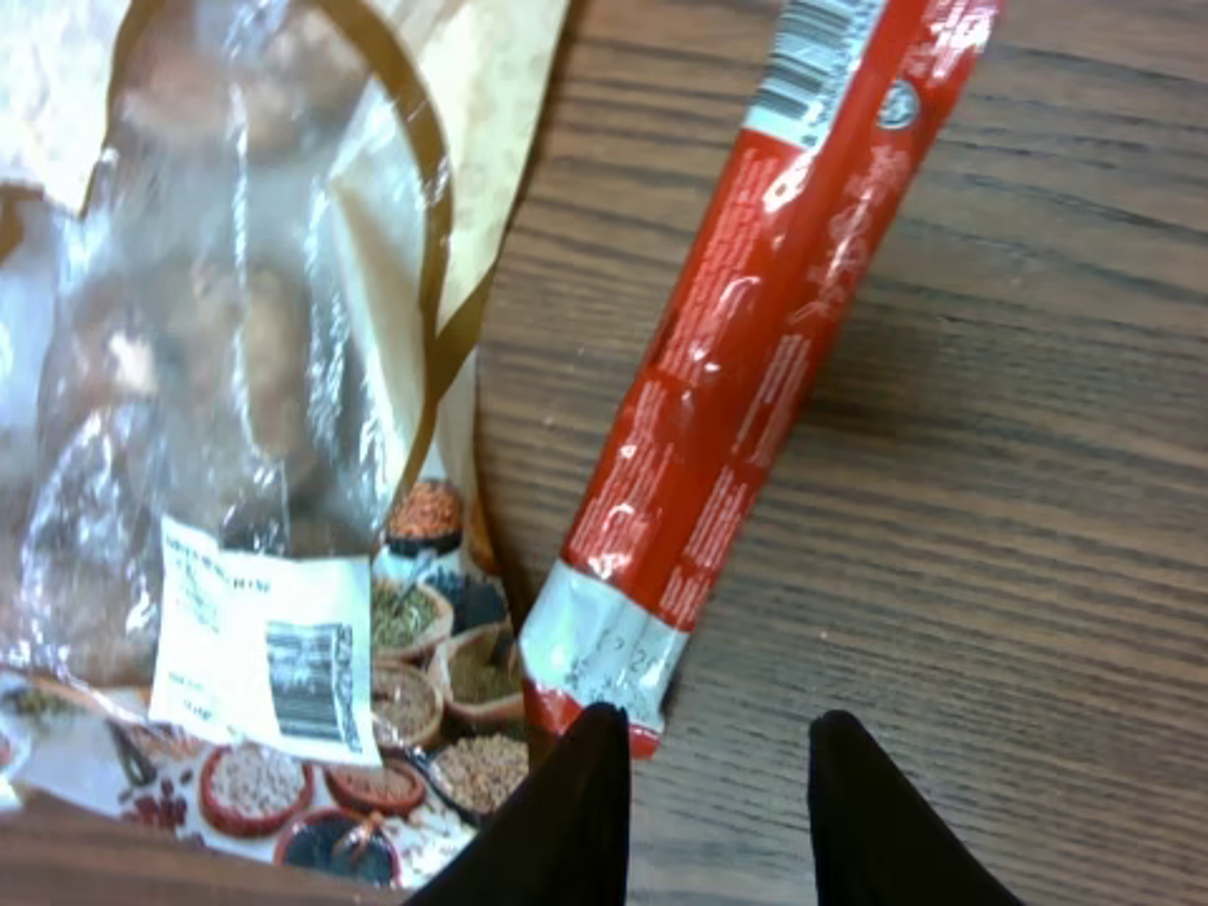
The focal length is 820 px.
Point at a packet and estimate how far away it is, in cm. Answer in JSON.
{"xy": [872, 61], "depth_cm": 13.5}
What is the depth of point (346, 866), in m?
0.15
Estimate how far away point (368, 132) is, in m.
0.13
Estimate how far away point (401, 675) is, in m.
0.14
